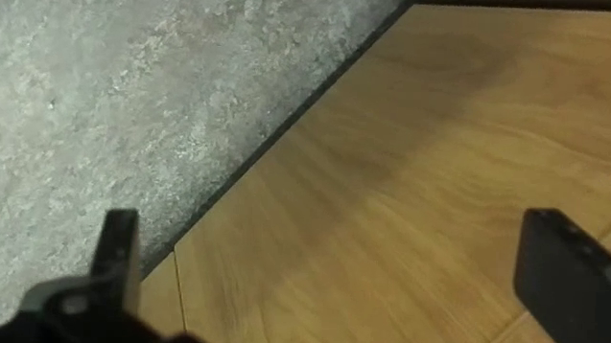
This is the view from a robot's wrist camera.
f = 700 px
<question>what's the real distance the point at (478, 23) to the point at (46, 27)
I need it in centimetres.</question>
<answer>58.0 centimetres</answer>
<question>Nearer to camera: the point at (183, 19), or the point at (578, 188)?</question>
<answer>the point at (578, 188)</answer>
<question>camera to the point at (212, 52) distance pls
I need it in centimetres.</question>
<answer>101.0 centimetres</answer>
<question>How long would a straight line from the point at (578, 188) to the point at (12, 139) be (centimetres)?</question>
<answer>79.2 centimetres</answer>
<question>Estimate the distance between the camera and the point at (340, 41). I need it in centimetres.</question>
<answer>104.6 centimetres</answer>
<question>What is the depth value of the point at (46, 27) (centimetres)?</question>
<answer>95.0 centimetres</answer>
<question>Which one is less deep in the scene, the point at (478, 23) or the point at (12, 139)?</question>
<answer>the point at (478, 23)</answer>
